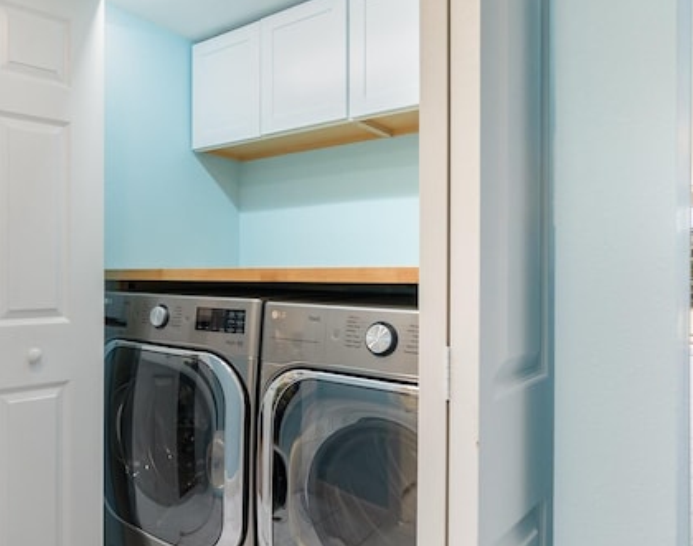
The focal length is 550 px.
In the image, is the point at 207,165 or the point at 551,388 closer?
the point at 551,388

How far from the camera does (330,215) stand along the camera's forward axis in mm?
2474

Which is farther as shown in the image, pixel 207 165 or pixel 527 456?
pixel 207 165

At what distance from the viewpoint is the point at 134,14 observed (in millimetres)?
2391

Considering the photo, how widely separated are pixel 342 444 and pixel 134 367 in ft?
2.97

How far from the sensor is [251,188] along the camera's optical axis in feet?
9.14

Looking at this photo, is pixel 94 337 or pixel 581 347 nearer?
pixel 581 347

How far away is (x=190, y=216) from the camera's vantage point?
8.54 ft

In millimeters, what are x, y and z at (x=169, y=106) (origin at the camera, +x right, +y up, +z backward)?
(-807, 761, -2544)

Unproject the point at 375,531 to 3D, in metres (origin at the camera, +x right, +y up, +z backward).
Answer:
(0.07, -0.61, -1.28)

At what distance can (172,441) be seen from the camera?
174cm

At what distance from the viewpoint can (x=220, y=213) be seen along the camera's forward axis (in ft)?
8.96

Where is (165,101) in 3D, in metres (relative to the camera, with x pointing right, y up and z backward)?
(-0.82, 0.78, -2.53)

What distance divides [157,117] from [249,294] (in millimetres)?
1132

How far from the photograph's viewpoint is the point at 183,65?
8.53ft

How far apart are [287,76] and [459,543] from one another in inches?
75.8

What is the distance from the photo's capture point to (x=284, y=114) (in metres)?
2.24

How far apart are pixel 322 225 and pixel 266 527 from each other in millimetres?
1386

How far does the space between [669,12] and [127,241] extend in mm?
2094

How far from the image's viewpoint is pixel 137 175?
2414 millimetres

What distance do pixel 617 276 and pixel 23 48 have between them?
1.77 metres

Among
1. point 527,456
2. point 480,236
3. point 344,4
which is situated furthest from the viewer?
point 344,4

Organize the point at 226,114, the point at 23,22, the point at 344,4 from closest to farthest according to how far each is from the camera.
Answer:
the point at 23,22
the point at 344,4
the point at 226,114
